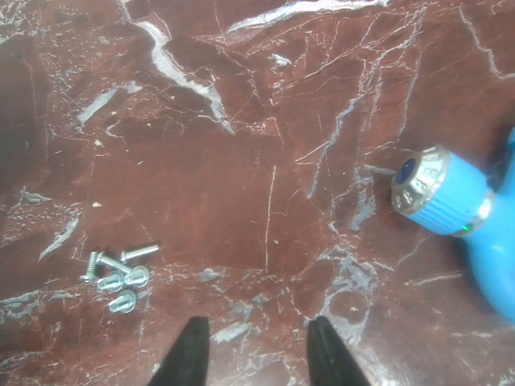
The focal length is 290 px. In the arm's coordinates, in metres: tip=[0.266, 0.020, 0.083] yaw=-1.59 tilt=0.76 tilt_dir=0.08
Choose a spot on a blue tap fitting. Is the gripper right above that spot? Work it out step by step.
Blue tap fitting: at (444, 196)
Spot straight below the gripper: (269, 301)
Offset right in the image: about 0.085 m
Offset up in the image: about 0.049 m
Image right, in the arm's axes = (cos(yaw), sin(yaw)) = (cos(-1.59), sin(-1.59)) = (-0.019, -1.000)
Image up, in the arm's axes = (-sin(yaw), cos(yaw)) = (1.000, -0.019)
Move = offset right * image right + offset up * image up = 0.085 * (-0.019, -1.000) + 0.049 * (1.000, -0.019) = (0.047, -0.086) m
Goal = tip + move = (0.266, 0.020) + (0.047, -0.086) = (0.313, -0.066) m
Distance to move = sqrt(0.047^2 + (-0.086)^2) = 0.098 m
Lined up (within 0.02 m)? 0.098 >= 0.02, so no
